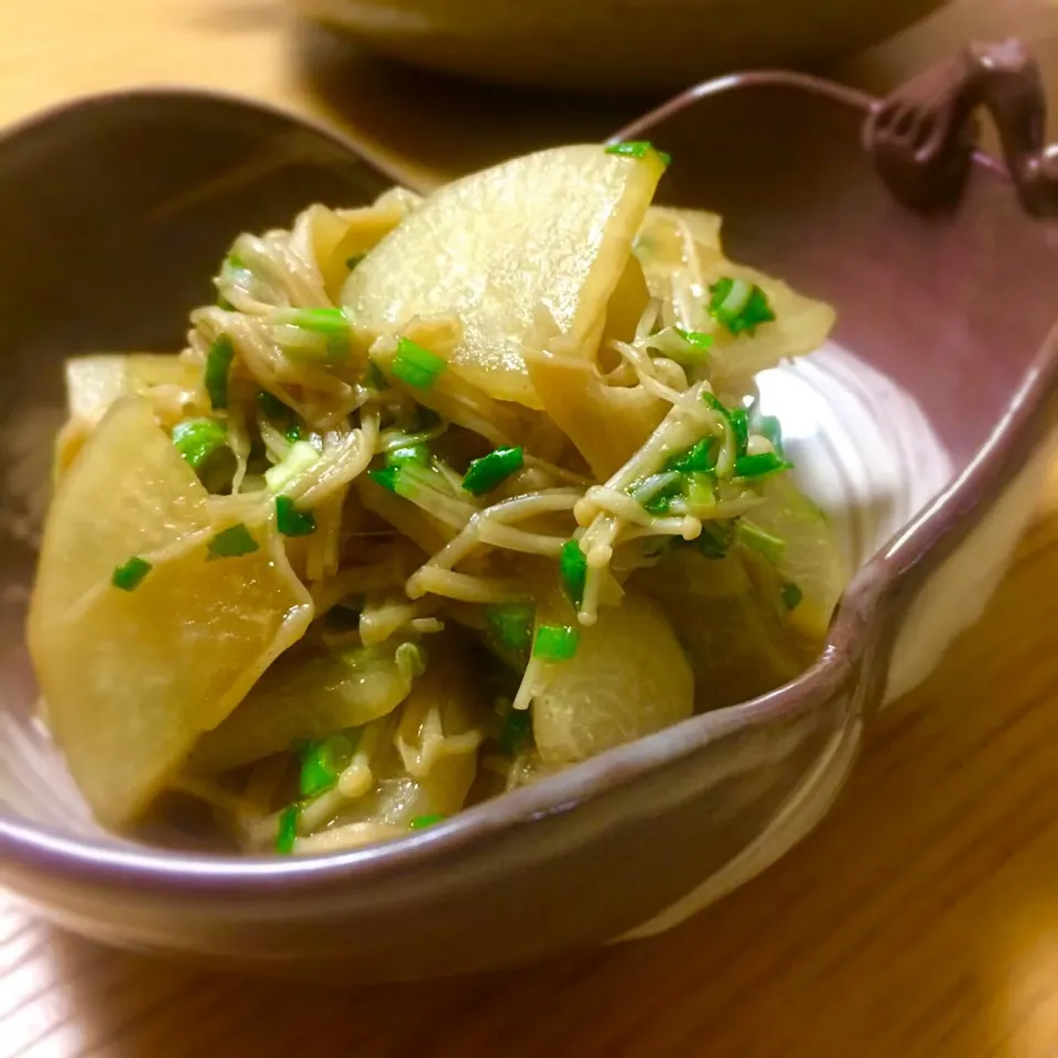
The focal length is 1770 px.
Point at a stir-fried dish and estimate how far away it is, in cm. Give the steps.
Position in the image: (431, 513)
Edges: (45, 700), (828, 314)
Apparent size = √((828 - 45)² + (700 - 314)²) = 873 px
True size ≈ 10.7 cm
Depth = focal length · true size / apparent size = 1770 · 10.7 / 873 = 21.7 cm
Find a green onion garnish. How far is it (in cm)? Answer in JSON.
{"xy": [218, 370], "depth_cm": 22.6}
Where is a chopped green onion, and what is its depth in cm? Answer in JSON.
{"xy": [314, 333], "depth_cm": 21.9}
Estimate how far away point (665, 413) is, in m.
0.217
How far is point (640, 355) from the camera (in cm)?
22.0
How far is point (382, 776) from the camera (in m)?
0.213
